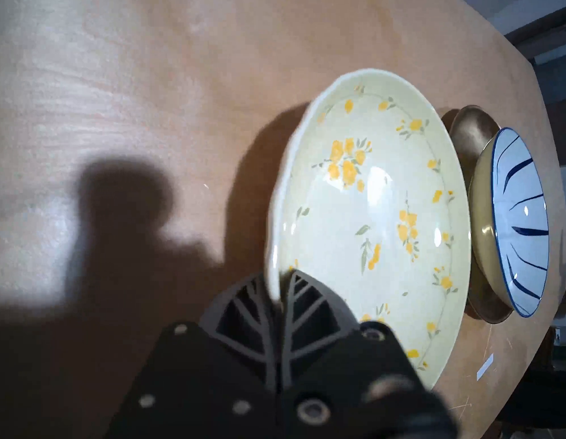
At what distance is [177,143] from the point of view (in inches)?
4.93

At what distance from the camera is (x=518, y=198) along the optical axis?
0.31 meters

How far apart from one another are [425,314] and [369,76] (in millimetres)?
157

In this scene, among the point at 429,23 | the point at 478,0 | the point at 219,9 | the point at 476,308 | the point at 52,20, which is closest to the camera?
the point at 52,20

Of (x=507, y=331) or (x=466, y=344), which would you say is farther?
(x=507, y=331)

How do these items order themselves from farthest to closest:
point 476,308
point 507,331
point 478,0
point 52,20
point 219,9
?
point 478,0 → point 507,331 → point 476,308 → point 219,9 → point 52,20

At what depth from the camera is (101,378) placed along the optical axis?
0.10m

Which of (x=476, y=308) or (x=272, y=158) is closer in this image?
(x=272, y=158)

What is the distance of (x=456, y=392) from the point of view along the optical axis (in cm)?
23.4

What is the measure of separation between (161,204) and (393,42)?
24.1cm

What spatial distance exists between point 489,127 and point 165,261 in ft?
1.19

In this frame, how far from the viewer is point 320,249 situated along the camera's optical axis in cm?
14.8

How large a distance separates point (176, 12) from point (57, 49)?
63mm

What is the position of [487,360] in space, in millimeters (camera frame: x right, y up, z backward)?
(225, -159, -272)

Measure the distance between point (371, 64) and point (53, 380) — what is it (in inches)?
10.74

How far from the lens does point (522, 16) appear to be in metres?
2.03

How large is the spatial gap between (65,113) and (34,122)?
14 millimetres

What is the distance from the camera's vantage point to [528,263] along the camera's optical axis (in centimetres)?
30.2

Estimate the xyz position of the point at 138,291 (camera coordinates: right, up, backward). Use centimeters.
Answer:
(-6.1, -3.1, -11.3)

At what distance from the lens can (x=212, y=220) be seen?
0.431ft

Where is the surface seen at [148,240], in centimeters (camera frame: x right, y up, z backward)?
(-5.8, -0.9, -11.6)

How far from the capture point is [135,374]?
110 millimetres

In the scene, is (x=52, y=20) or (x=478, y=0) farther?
(x=478, y=0)
